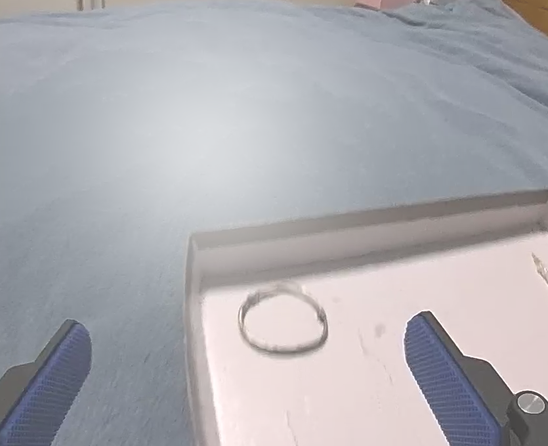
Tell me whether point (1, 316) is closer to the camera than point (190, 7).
Yes.
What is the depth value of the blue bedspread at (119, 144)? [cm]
35.1cm.
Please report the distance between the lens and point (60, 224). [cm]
25.5cm.
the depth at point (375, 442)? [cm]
16.3cm.
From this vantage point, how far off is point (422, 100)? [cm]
51.5cm.
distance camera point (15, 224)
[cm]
24.8cm.
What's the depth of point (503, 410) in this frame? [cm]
6.8cm.
